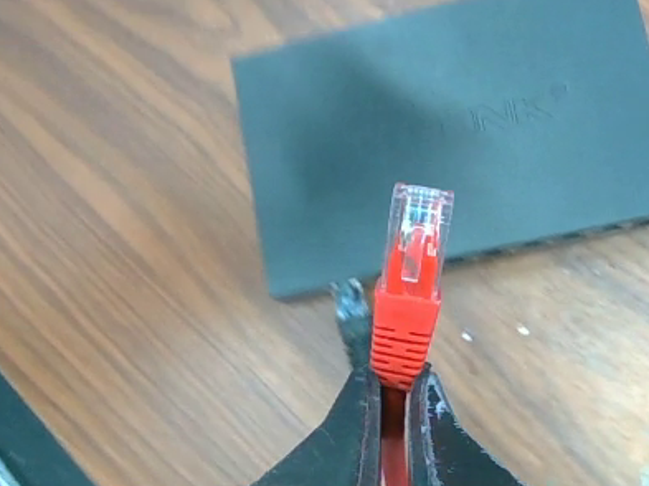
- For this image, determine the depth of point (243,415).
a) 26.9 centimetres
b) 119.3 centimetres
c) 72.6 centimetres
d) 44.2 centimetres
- a) 26.9 centimetres
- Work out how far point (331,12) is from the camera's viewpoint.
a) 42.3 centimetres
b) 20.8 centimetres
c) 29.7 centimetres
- c) 29.7 centimetres
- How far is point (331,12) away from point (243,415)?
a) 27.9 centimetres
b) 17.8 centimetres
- b) 17.8 centimetres
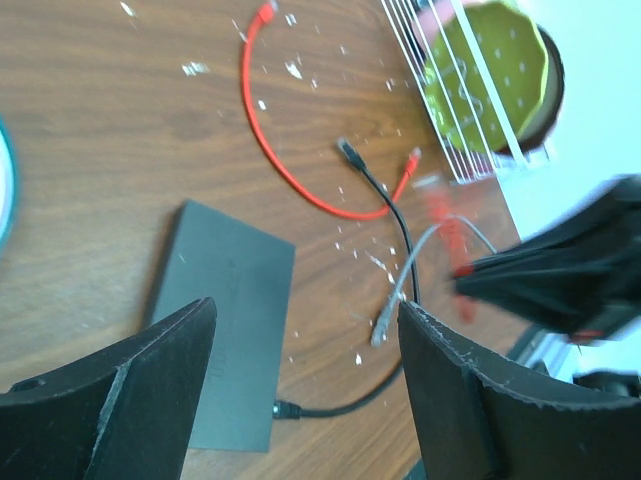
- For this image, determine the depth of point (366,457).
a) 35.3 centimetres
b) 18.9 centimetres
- a) 35.3 centimetres
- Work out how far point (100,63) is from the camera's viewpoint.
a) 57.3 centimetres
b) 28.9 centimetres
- b) 28.9 centimetres
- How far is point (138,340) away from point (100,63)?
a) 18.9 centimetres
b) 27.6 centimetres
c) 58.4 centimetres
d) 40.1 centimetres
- b) 27.6 centimetres
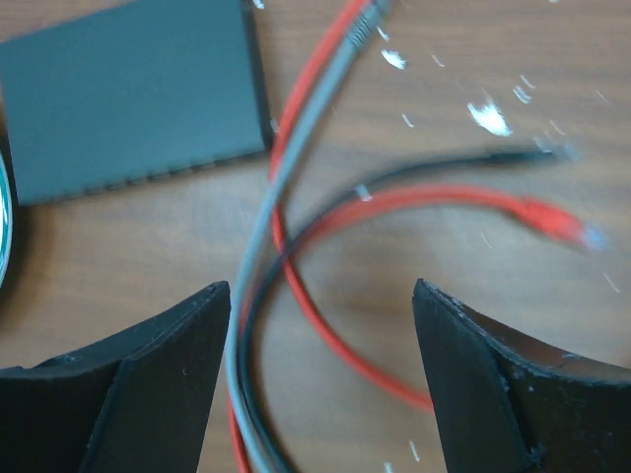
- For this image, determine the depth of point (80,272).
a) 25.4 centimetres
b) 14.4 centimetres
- a) 25.4 centimetres
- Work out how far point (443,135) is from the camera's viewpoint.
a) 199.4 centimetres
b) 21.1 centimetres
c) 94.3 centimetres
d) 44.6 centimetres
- b) 21.1 centimetres
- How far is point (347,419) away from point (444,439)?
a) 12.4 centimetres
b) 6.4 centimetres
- a) 12.4 centimetres
